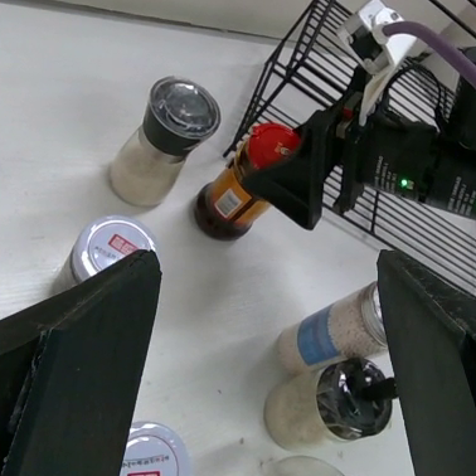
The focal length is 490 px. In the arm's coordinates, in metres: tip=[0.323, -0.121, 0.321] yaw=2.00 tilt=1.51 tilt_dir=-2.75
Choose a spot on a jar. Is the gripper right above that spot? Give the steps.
Jar: pixel (180, 117)
Going straight down, the gripper lands at: (68, 429)
Error right in the picture ≈ 0.010 m
Error up in the picture ≈ 0.215 m
Picture right, in the arm's axes = (cos(yaw), sin(yaw)) = (cos(2.00), sin(2.00)) = (-0.416, 0.909)
Picture up, in the arm's axes = (-sin(yaw), cos(yaw)) = (-0.909, -0.416)
Move = error right × picture right + error up × picture up = 0.010 × (-0.416, 0.909) + 0.215 × (-0.909, -0.416) = (-0.200, -0.080) m
New position = tip + move = (0.323, -0.121) + (-0.200, -0.080) = (0.123, -0.201) m
Distance to move = √((-0.200)² + (-0.080)²) = 0.215 m
Lined up (within 0.02 m)? 0.215 ≥ 0.02, so no
